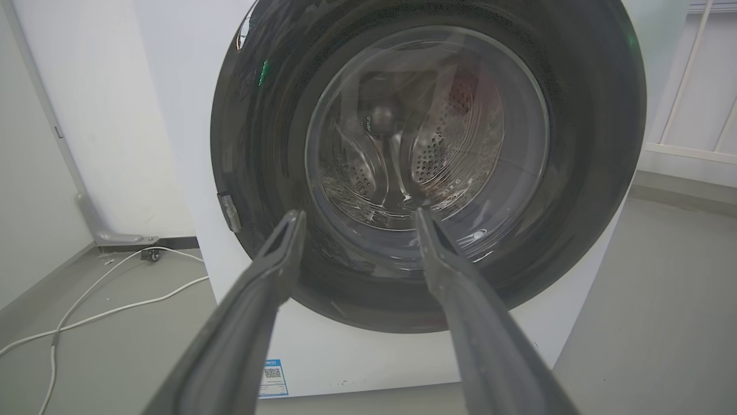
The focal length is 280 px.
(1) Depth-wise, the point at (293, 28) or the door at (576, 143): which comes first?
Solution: the point at (293, 28)
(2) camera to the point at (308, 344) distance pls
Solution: 47.7 centimeters
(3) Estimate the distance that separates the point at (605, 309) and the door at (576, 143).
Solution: 68.3 centimeters
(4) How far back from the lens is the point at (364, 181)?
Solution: 41.4 centimeters
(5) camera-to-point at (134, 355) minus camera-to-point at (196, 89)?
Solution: 35.8 centimeters
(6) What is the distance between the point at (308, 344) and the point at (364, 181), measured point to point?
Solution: 29.4 centimeters
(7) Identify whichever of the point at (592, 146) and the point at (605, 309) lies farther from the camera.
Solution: the point at (605, 309)
